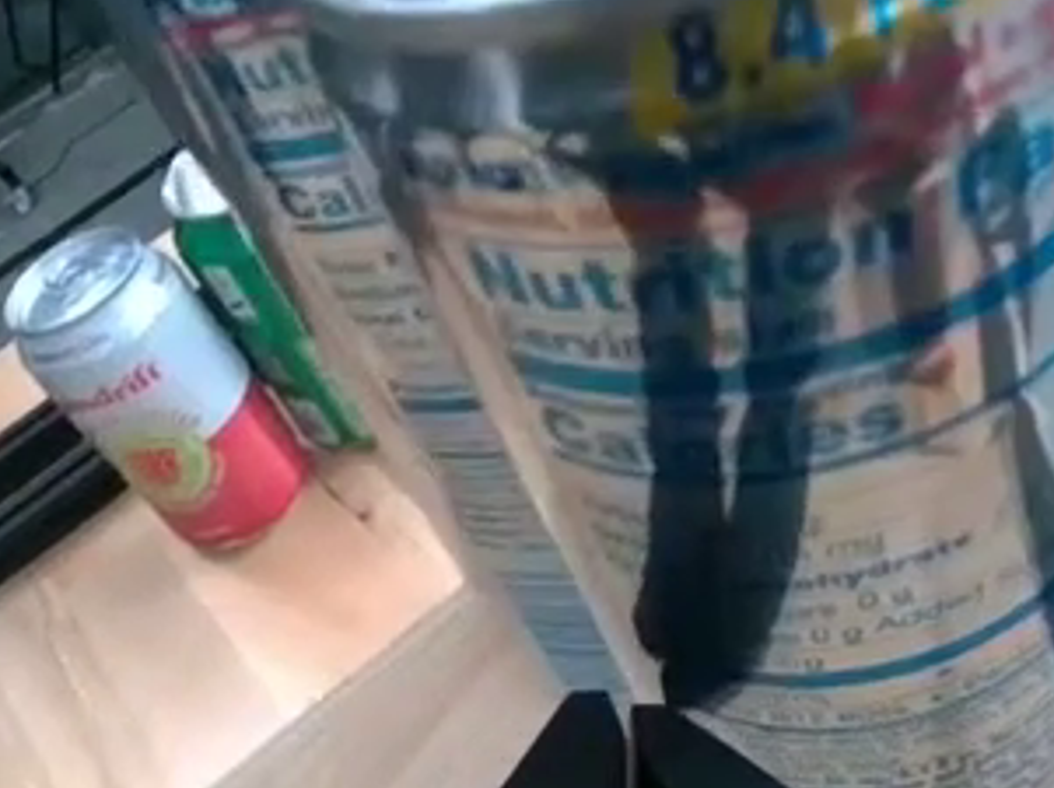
Prompt: Give me the longest visible dimension of the can @ (134, 358). Answer in a sentence.
Response: I'd put the can @ (134, 358) at 0.133 m.

Prompt: Checking: how far is the can @ (134, 358) from my camera right now? Tell me briefly.
Response: Approximately 0.398 m.

Prompt: How wide does the can @ (134, 358) measure? Tell me briefly.
Response: 0.060 m or so.

